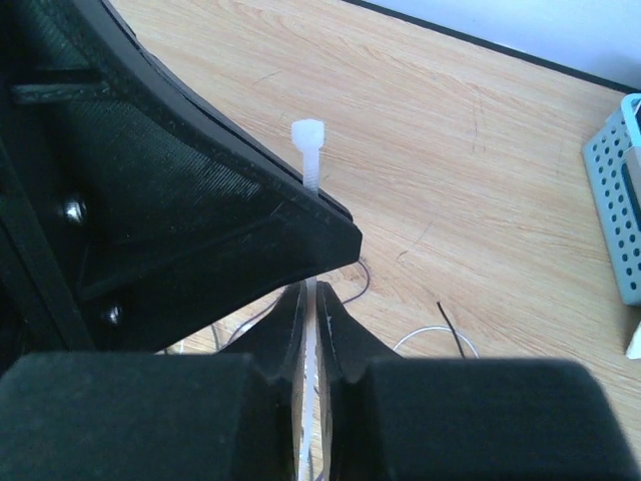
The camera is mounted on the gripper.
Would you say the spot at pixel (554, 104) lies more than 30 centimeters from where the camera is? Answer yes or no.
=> yes
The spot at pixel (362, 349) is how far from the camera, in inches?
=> approximately 3.3 inches
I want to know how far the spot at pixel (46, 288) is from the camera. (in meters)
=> approximately 0.075 meters
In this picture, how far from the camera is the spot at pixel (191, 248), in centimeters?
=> approximately 9.3 centimeters
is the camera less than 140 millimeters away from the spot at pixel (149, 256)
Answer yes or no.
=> yes
